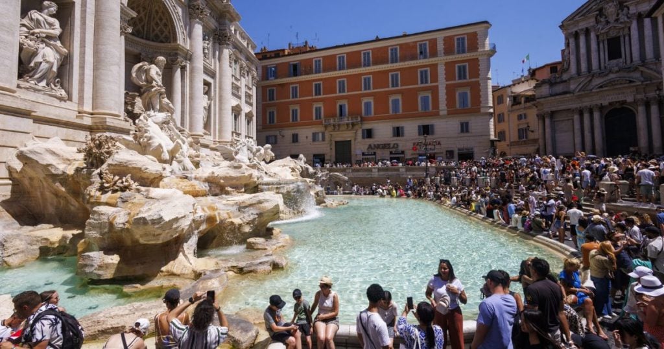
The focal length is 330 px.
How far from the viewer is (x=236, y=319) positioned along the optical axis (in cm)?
437

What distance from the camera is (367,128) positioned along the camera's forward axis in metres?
35.0

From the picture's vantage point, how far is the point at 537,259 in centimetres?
319

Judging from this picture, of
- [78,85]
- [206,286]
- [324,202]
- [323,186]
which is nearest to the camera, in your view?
[206,286]

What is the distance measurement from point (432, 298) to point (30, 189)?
1063 cm

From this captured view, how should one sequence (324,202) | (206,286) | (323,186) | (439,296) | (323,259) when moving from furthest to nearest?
(323,186)
(324,202)
(323,259)
(206,286)
(439,296)

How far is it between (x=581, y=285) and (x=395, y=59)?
33212 millimetres

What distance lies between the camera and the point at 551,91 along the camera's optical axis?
85.3 ft

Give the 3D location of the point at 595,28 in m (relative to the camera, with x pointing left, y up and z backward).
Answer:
(-19.11, 10.60, -23.98)

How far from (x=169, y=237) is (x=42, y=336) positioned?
3.90m

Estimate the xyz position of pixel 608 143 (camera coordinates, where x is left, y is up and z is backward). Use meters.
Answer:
(-19.83, 2.21, -23.72)

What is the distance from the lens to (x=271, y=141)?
38531 millimetres

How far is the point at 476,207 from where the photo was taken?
14695mm

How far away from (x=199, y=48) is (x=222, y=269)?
56.6 feet

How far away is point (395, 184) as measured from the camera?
2762 centimetres

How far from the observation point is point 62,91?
1143 cm

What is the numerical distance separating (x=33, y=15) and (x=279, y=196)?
978 cm

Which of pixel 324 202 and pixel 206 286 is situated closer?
pixel 206 286

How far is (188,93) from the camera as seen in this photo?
19.7 metres

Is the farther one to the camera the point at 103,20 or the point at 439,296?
the point at 103,20

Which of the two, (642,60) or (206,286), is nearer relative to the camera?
(206,286)

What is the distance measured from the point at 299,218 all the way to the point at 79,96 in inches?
375

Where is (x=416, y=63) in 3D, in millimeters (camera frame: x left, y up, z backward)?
(-8554, 11242, -33438)
